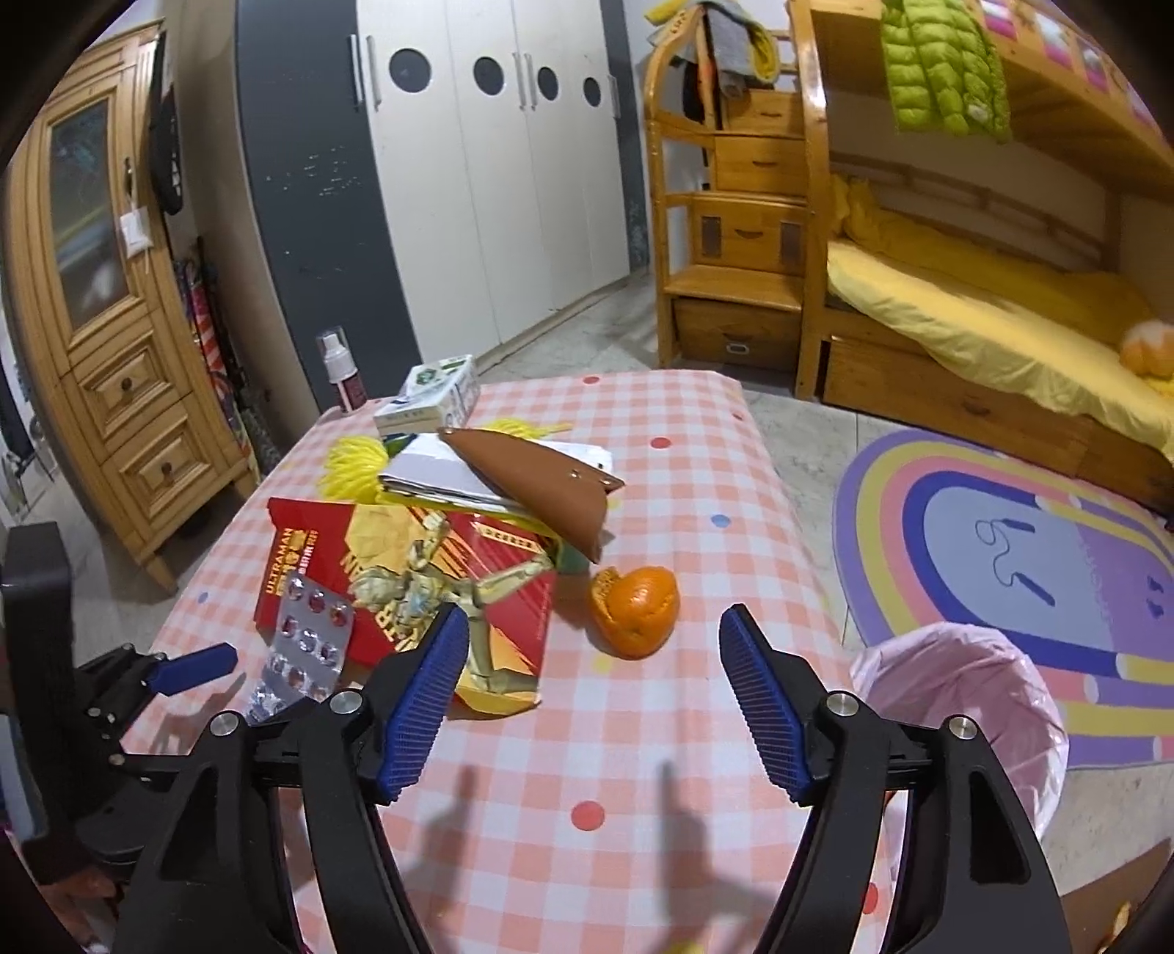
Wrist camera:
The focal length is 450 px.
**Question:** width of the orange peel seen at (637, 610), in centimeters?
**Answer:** 4.0 cm

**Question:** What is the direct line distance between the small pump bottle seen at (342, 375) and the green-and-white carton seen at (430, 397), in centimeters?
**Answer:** 15.7 cm

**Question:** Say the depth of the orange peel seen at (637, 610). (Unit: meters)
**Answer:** 0.191 m

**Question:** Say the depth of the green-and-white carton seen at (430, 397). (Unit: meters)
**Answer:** 0.347 m

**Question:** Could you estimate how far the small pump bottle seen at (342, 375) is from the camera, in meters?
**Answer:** 0.415 m

